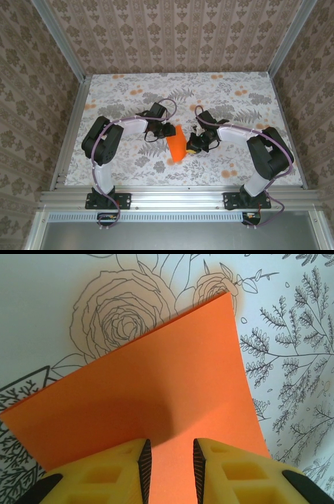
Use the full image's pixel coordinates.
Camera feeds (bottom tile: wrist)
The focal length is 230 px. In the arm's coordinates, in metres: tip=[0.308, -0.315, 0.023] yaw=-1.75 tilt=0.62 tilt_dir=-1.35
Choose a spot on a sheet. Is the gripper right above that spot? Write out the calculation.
Sheet: pixel (154, 382)
Going straight down, the gripper lands at: (166, 443)
Error right in the image ~ -0.005 m
Error up in the image ~ 0.029 m
Image right, in the arm's axes = (cos(yaw), sin(yaw)) = (cos(-1.75), sin(-1.75)) = (-0.178, -0.984)
Image up, in the arm's axes = (-sin(yaw), cos(yaw)) = (0.984, -0.178)
Move = error right * image right + error up * image up = -0.005 * (-0.178, -0.984) + 0.029 * (0.984, -0.178) = (0.029, 0.000) m
New position = tip + move = (0.308, -0.315) + (0.029, 0.000) = (0.337, -0.315) m
Distance to move = sqrt(0.029**2 + 0.000**2) = 0.029 m
Lined up (within 0.02 m)? 0.029 >= 0.02, so no
